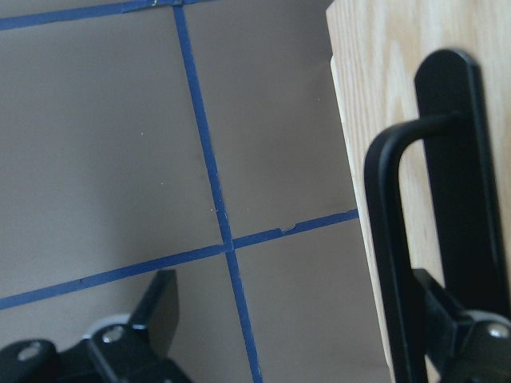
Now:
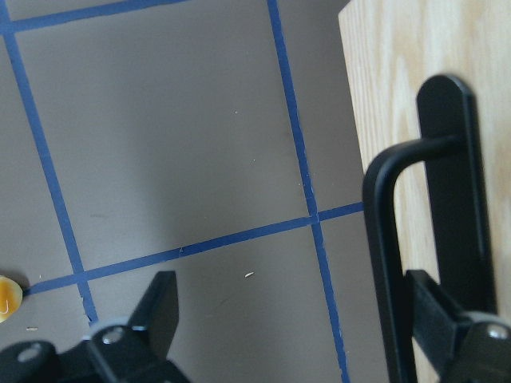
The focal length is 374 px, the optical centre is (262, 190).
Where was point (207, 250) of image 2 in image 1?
[109, 282]
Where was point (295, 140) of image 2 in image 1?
[206, 163]
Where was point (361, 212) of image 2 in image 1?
[281, 238]
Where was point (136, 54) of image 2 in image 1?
[31, 71]
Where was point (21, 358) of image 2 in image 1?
on the gripper
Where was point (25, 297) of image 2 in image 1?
out of view
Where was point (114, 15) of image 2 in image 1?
[8, 30]
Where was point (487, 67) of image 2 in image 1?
moved
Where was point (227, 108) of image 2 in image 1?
[132, 129]
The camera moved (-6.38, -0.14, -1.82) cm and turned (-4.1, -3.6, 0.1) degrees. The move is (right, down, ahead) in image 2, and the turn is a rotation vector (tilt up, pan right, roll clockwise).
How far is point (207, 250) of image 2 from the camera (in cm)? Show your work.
In image 1: (109, 282)
Lens distortion: small
Corrected for the turn = (109, 282) rotated by (4.1, 3.6, -0.1) degrees = (138, 253)
Disparity in x = 138 - 207 = -69 px
Pixels from centre = 138 - 262 = -124 px
Depth = (focal length * move right - pixels from centre * move ahead) / disparity = (374 * (-6.38) - (-124) * (-1.82)) / (-69) = (-2386.12 - 225.68) / (-69) = -2611.8 / (-69) = 37.9 cm
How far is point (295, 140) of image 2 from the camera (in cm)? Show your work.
In image 1: (206, 163)
Lens distortion: small
Corrected for the turn = (206, 163) rotated by (4.1, 3.6, -0.1) degrees = (229, 136)
Disparity in x = 229 - 295 = -66 px
Pixels from centre = 229 - 262 = -33 px
Depth = (focal length * move right - pixels from centre * move ahead) / disparity = (374 * (-6.38) - (-33) * (-1.82)) / (-66) = (-2386.12 - 60.06) / (-66) = -2446.18 / (-66) = 37.1 cm
